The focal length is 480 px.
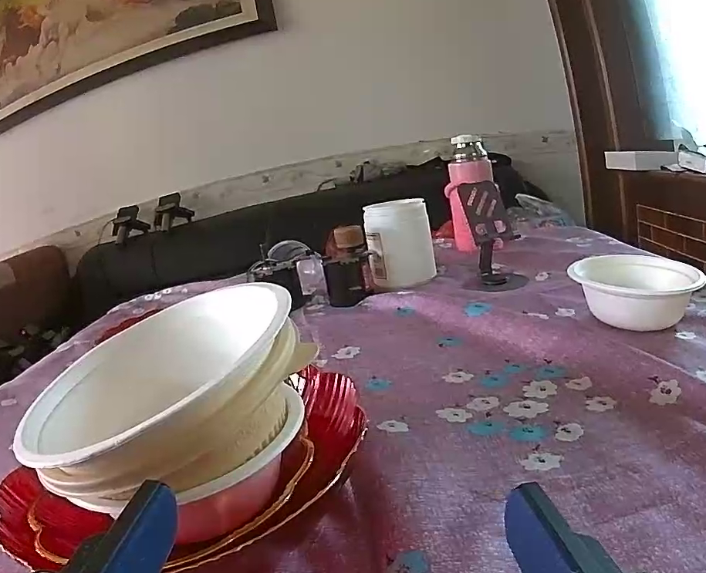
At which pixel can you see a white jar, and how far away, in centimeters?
(400, 244), 59.7 centimeters

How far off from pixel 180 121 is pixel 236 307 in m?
1.829

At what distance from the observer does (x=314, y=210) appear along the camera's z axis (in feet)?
5.670

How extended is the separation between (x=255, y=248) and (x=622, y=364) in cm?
151.3

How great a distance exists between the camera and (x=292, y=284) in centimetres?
60.5

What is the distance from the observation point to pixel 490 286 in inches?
21.64

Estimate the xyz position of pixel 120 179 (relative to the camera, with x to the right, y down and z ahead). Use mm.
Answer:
(-983, -489, 1834)

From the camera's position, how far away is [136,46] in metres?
1.706

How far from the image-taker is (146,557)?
0.264 feet

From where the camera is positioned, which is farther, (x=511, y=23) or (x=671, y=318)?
(x=511, y=23)

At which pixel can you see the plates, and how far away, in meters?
[325, 433], 0.225 meters

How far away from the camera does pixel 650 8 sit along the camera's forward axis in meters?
1.253

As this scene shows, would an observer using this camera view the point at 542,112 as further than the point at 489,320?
Yes

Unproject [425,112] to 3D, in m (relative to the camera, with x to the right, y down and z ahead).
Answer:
(0.295, -0.716, 1.839)

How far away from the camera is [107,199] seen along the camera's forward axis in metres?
1.847

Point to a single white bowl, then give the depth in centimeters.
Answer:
(637, 291), 32.8 centimeters

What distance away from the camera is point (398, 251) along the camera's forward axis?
600mm

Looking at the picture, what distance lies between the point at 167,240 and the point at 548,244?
57.08 inches

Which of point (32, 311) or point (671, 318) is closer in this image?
point (671, 318)

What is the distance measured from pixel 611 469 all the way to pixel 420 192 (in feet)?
5.183
